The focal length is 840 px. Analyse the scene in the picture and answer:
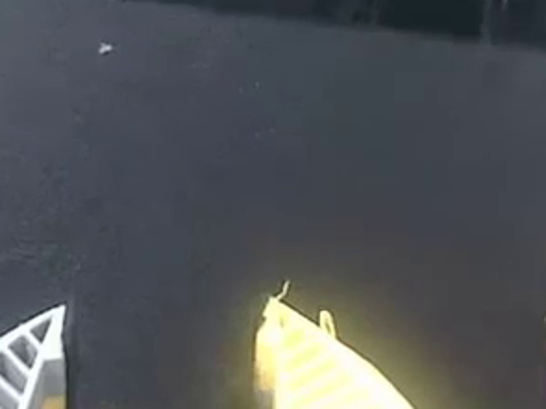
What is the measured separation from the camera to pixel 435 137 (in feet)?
1.236

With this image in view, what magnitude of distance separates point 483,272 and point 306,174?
0.079 meters

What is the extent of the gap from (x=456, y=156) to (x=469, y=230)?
0.049 meters

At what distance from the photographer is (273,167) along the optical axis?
0.349m

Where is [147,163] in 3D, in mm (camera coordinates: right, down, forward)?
(-52, -17, 343)

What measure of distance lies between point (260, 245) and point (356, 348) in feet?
0.183

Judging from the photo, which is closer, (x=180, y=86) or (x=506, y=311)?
(x=506, y=311)

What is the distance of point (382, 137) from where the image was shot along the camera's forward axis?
37.3 cm

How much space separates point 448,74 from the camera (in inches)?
16.59

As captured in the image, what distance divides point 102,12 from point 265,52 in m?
0.093

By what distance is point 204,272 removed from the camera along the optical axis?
11.63 inches

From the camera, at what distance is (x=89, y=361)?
0.259 m

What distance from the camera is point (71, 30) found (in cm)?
42.4

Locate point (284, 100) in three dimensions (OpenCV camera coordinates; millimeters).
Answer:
(5, -48, 390)

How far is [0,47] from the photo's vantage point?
40.6 cm

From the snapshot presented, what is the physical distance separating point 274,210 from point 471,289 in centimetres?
7.6

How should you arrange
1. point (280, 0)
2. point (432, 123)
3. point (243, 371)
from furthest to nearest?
point (280, 0) → point (432, 123) → point (243, 371)

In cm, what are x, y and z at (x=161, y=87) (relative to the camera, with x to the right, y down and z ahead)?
(-5.1, -5.4, 38.9)

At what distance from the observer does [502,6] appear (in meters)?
1.613

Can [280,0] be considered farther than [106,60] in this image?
Yes

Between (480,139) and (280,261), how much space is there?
0.404ft

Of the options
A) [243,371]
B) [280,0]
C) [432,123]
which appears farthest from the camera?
[280,0]

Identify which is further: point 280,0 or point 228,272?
point 280,0
